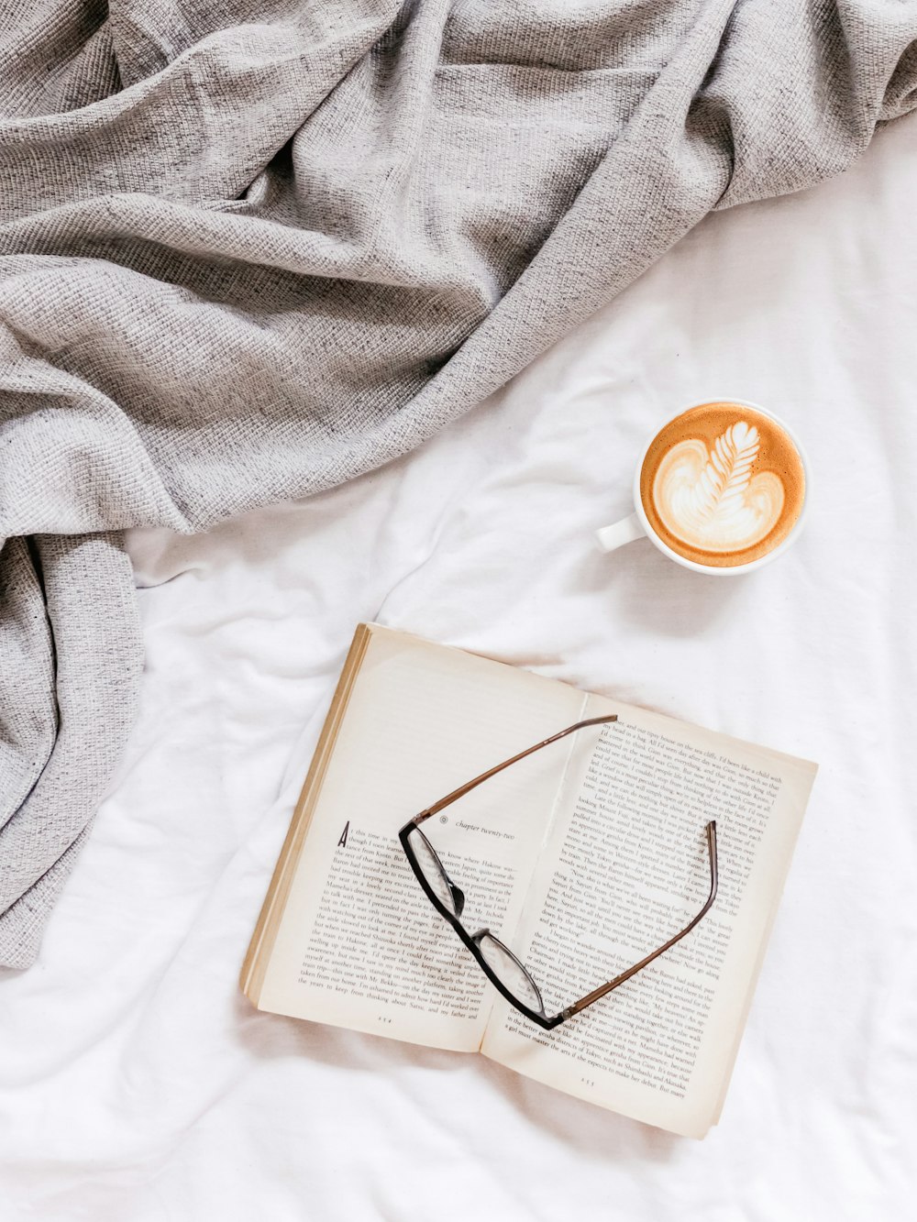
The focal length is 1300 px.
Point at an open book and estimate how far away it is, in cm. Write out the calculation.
Pixel: (530, 879)
Endpoints: (300, 806), (765, 947)
Size in the image = √((765 - 300)² + (947 - 806)²) = 486 px
Physical size ≈ 25.6 cm
Depth = focal length · physical size / size in the image = 1300 · 25.6 / 486 = 68.5 cm
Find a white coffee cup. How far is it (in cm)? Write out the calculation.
Pixel: (647, 529)
Endpoints: (601, 546), (809, 463)
Size in the image = √((809 - 601)² + (546 - 463)²) = 224 px
Physical size ≈ 11.5 cm
Depth = focal length · physical size / size in the image = 1300 · 11.5 / 224 = 66.7 cm
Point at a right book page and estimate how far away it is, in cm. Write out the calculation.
Pixel: (647, 902)
Endpoints: (611, 1107), (695, 726)
Size in the image = √((695 - 611)² + (1107 - 726)²) = 390 px
Physical size ≈ 20.6 cm
Depth = focal length · physical size / size in the image = 1300 · 20.6 / 390 = 68.7 cm
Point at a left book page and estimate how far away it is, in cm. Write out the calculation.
Pixel: (363, 866)
Endpoints: (341, 1024), (477, 657)
Size in the image = √((477 - 341)² + (1024 - 657)²) = 391 px
Physical size ≈ 20.5 cm
Depth = focal length · physical size / size in the image = 1300 · 20.5 / 391 = 68.2 cm
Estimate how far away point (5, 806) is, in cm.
65.5
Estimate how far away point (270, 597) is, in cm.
70.1
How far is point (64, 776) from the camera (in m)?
0.66
